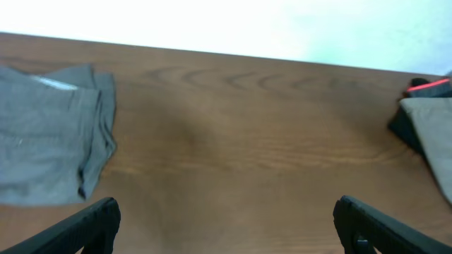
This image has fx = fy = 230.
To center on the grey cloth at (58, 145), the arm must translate left.
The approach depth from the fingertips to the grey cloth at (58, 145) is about 11.2 inches.
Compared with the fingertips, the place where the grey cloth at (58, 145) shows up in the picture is higher.
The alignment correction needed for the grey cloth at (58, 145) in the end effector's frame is 12.0 inches to the left and 5.5 inches down.
